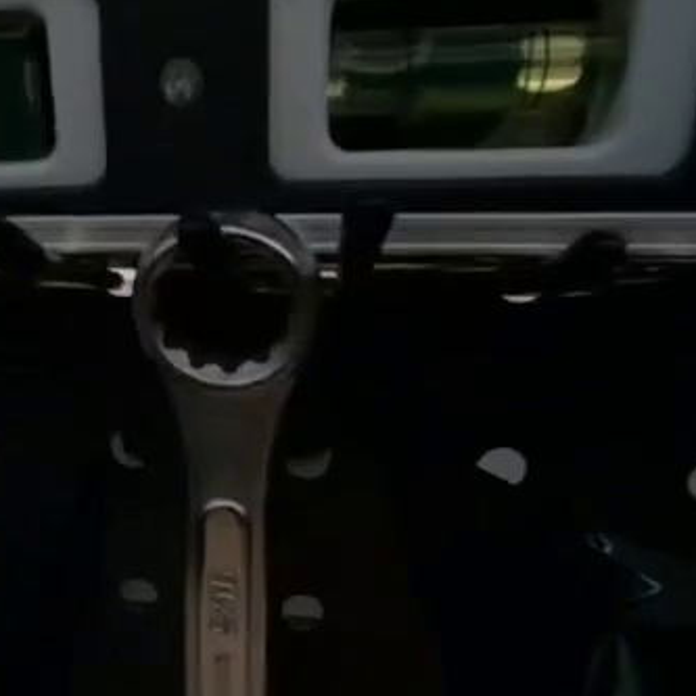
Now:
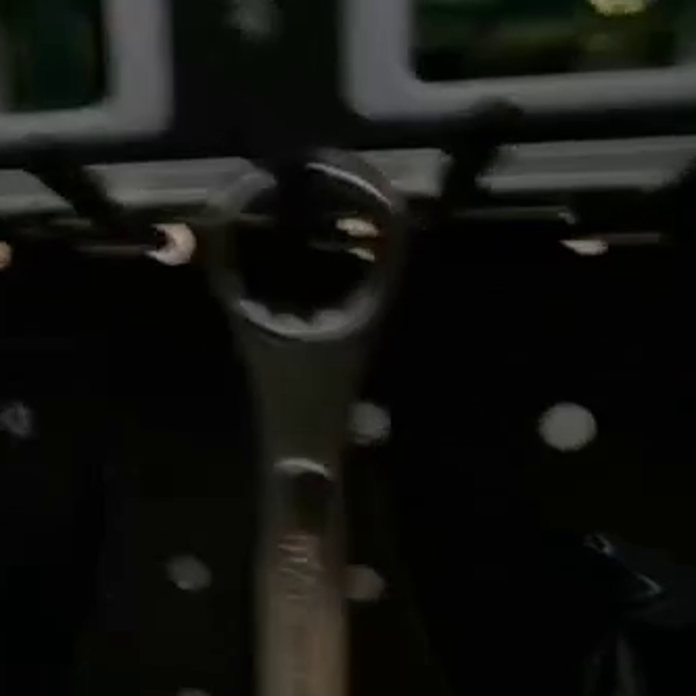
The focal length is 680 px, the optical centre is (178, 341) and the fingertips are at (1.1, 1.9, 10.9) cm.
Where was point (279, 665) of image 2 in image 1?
[206, 695]
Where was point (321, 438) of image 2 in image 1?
[243, 478]
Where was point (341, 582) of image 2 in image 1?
[266, 612]
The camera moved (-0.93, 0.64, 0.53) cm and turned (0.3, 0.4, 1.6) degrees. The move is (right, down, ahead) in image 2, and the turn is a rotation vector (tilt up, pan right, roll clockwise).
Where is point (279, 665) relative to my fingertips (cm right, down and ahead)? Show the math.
Match in image 1: (206, 695)
Lens distortion: small
With the camera's turn undone = (206, 695) rotated by (-0.3, -0.4, -1.6) degrees = (211, 699)
Parallax in x = 211 − 279 = -68 px
Pixels from centre = 211 − 178 = 33 px
Depth = (focal length × move right − pixels from centre × move ahead) / parallax = (680 × (-0.93) − 33 × 0.53) / (-68) = (-632.4 − 17.49) / (-68) = -649.89 / (-68) = 9.6 cm
Right of the camera = (x − centre x) × depth / focal length = (279 − 178) × 9.6 / 680 = 1.4 cm
Down from the camera = (y − centre y) × depth / focal length = (665 − 341) × 9.6 / 680 = 4.6 cm
Offset = (right, down, depth) − fingertips = (1.4, 4.6, 9.6) − (1.1, 1.9, 10.9) = (0.3, 2.7, -1.3) cm
Between the fingers? no
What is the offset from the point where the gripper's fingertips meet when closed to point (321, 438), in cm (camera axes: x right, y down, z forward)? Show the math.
Match in image 1: (243, 478)
Lens distortion: small
With the camera's turn undone = (243, 478) rotated by (-0.3, -0.4, -1.6) degrees = (242, 480)
Parallax in x = 242 − 321 = -79 px
Pixels from centre = 242 − 178 = 64 px
Depth = (focal length × move right − pixels from centre × move ahead) / parallax = (680 × (-0.93) − 64 × 0.53) / (-79) = (-632.4 − 33.92) / (-79) = -666.32 / (-79) = 8.4 cm
Right of the camera = (x − centre x) × depth / focal length = (321 − 178) × 8.4 / 680 = 1.8 cm
Down from the camera = (y − centre y) × depth / focal length = (438 − 341) × 8.4 / 680 = 1.2 cm
Offset = (right, down, depth) − fingertips = (1.8, 1.2, 8.4) − (1.1, 1.9, 10.9) = (0.7, -0.7, -2.5) cm
Between the fingers? maybe
